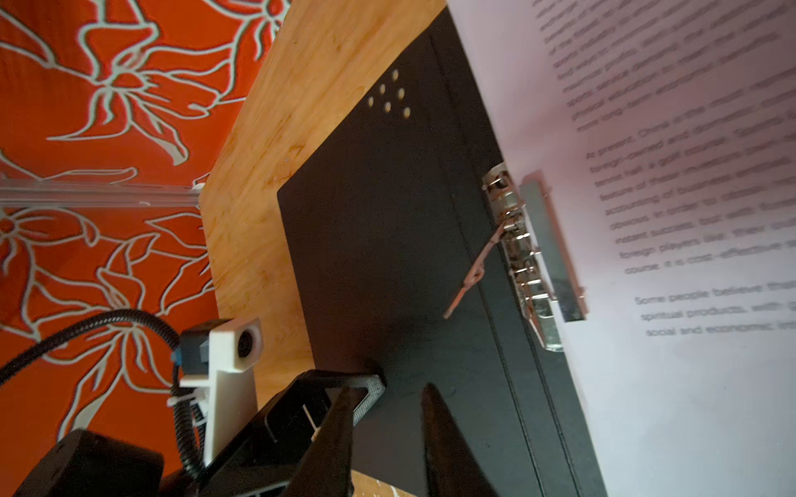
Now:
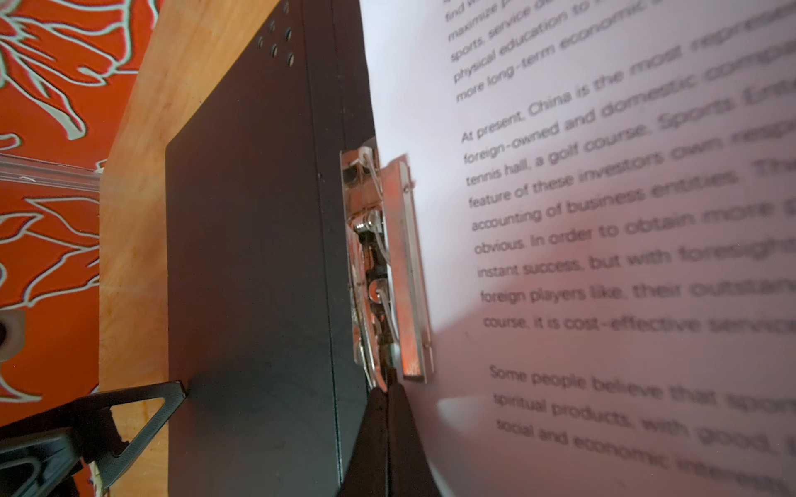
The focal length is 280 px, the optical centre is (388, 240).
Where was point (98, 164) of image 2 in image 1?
[195, 181]
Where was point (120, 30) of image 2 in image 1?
[226, 66]
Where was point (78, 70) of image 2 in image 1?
[188, 106]
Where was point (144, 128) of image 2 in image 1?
[262, 162]
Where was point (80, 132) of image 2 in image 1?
[183, 158]
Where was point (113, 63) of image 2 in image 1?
[217, 96]
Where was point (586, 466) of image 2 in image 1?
out of view
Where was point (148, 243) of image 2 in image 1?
[285, 272]
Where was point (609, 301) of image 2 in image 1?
out of view
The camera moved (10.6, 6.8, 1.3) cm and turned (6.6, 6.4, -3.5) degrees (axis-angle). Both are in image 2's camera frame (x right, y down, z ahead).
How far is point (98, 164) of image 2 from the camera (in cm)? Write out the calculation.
In image 1: (195, 181)
Lens distortion: small
Corrected for the turn = (195, 181) rotated by (-6.6, -6.4, 3.5) degrees = (153, 197)
Parallax in x = 153 − 98 = 55 px
Pixels from centre = 153 − 388 = -235 px
Depth = (focal length × move right − pixels from centre × move ahead) / parallax = (280 × 10.6 − (-235) × 1.3) / 55 = (2968 − (-305.5)) / 55 = 3273.5 / 55 = 59.5 cm
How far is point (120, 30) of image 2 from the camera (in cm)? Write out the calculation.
In image 1: (226, 66)
Lens distortion: small, but non-square pixels can throw off triangulation
Depth by eye ≈ 37.9 cm
